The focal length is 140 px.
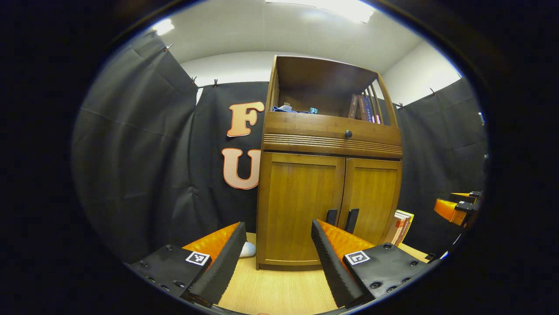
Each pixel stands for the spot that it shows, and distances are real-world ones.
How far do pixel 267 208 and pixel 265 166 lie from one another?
6.35 inches

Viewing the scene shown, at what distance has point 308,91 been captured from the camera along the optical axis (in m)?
0.882

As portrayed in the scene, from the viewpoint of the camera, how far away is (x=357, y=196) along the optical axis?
1.436 feet

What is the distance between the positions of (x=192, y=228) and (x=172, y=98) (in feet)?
3.692

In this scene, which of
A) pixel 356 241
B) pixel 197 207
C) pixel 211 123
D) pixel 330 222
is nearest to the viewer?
pixel 356 241

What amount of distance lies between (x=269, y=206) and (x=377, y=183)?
423mm

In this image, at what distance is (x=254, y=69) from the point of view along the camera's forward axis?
1.115 meters

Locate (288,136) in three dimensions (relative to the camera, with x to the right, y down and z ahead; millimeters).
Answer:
(32, -89, 458)

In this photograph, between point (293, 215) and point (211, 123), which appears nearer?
point (293, 215)

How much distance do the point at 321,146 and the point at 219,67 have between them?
1.473 m

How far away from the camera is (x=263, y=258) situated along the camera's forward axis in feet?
1.417

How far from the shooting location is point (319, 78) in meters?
0.716

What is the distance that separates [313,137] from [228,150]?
715 millimetres

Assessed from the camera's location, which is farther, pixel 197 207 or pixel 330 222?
pixel 197 207

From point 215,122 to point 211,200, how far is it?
2.328 ft

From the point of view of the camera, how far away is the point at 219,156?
992mm

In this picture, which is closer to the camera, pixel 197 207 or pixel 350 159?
pixel 350 159

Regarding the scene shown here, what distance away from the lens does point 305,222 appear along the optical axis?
44.0 centimetres

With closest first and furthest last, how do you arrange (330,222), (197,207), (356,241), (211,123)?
(356,241), (330,222), (197,207), (211,123)

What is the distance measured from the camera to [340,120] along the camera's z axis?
45.3 centimetres

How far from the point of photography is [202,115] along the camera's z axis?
1.006 meters

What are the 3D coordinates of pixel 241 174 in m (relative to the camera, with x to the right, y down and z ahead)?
(-0.266, 0.120, 0.959)

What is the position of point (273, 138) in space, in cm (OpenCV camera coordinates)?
(-1.9, -8.1, 46.0)
